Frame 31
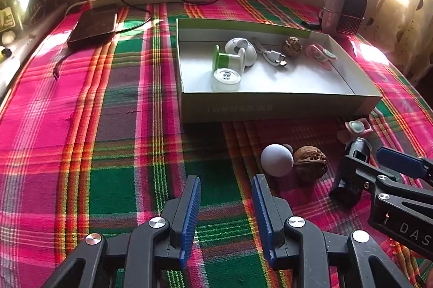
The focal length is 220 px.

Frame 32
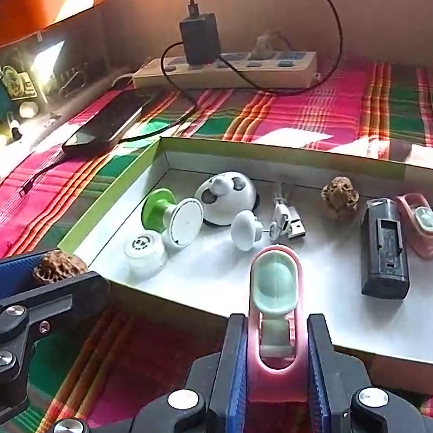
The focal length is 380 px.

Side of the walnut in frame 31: right.
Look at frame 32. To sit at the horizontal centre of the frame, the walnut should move right.
